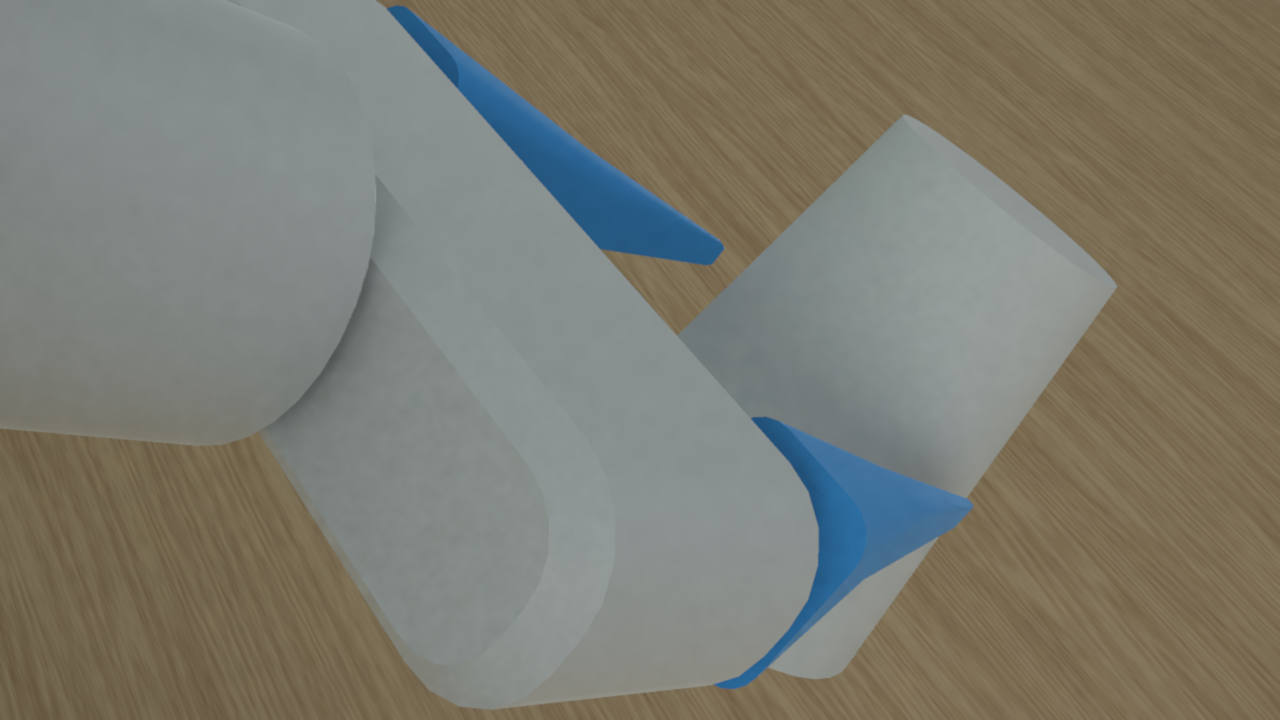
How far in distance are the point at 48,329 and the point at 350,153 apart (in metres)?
0.04

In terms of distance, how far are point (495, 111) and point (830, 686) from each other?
1329 millimetres

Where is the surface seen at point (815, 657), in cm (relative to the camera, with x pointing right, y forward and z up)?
(3.8, 31.6, -6.4)

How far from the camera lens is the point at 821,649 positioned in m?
0.32

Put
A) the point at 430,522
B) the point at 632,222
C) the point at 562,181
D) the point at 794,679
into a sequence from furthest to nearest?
the point at 794,679 > the point at 632,222 > the point at 562,181 > the point at 430,522

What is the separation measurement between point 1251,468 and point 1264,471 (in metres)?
0.02

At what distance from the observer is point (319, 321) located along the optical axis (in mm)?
168

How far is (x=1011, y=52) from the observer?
2565 mm

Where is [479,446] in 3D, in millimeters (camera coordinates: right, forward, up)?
(-18, 161, -10)

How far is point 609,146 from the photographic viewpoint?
214.5cm

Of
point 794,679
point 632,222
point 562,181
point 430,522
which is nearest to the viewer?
point 430,522

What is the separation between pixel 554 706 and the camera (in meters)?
1.44

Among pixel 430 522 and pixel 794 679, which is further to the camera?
pixel 794 679

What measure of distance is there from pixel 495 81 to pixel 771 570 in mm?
129

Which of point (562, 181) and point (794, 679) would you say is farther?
point (794, 679)

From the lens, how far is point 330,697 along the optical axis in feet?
4.61

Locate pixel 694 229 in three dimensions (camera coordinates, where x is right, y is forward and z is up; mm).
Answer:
(12, 327, 29)

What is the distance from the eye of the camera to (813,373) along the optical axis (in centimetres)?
29.6

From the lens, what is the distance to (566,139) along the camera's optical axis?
0.29 m

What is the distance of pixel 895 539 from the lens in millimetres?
233

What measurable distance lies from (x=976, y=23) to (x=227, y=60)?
8.552ft

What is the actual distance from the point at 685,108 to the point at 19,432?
3.624 feet
